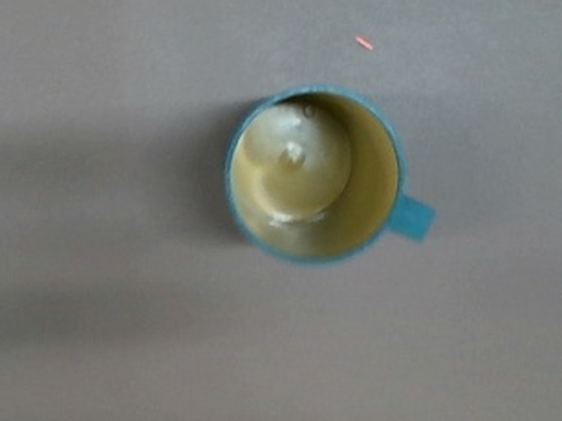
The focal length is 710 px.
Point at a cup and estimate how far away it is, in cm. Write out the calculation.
Pixel: (315, 154)
Edge pixels: (227, 195), (401, 154)
Size in pixels = √((401 - 227)² + (195 - 154)²) = 179 px
True size ≈ 10.0 cm
Depth = focal length × true size / size in pixels = 710 × 10.0 / 179 = 39.7 cm
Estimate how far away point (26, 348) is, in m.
0.434
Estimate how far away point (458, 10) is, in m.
0.398
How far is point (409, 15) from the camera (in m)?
0.399
